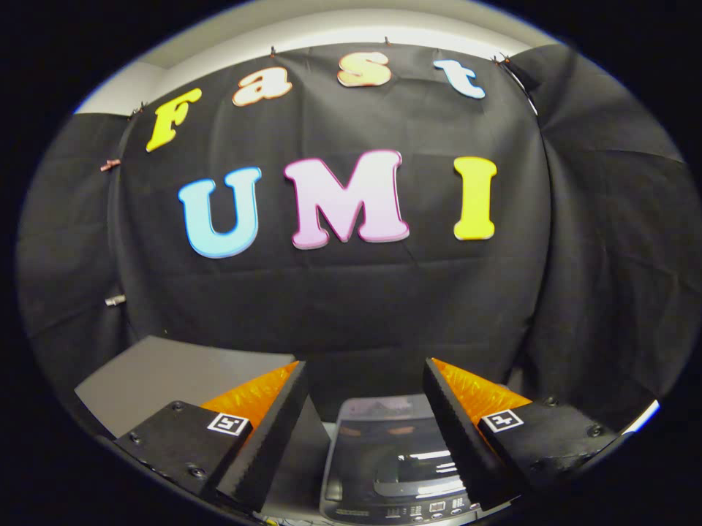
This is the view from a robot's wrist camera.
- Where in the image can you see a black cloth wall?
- (346, 299)
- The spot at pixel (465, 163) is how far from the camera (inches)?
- 24.6 inches
